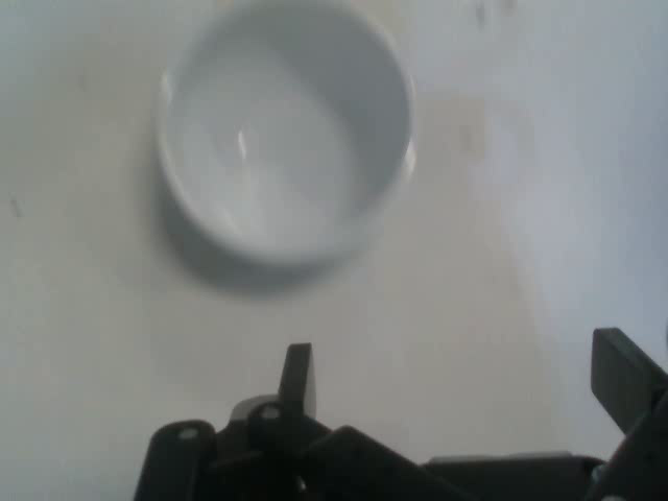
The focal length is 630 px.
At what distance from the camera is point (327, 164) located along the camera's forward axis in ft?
1.337

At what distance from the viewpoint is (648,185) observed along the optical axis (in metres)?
0.404

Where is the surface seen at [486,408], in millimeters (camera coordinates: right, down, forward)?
(92, 96, 384)

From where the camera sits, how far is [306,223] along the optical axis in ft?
1.317

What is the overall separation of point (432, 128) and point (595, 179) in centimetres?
10.8

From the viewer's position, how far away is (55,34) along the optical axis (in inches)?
17.01

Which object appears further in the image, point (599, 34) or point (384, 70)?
point (599, 34)

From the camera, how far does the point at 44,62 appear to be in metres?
0.428

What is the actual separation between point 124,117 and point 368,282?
0.635 feet

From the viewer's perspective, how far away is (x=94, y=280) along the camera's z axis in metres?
0.397

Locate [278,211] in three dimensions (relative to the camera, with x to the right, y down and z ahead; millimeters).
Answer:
(-36, -24, 403)

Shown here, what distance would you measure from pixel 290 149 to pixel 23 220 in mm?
176

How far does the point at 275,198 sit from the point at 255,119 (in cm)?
5.1

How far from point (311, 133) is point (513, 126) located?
0.434 ft

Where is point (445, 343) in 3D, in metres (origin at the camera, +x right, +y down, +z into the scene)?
(0.068, 0.059, 0.392)

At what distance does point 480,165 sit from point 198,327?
208mm

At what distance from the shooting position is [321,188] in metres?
0.405

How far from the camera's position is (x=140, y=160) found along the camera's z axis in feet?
1.352

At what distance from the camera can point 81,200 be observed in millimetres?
407
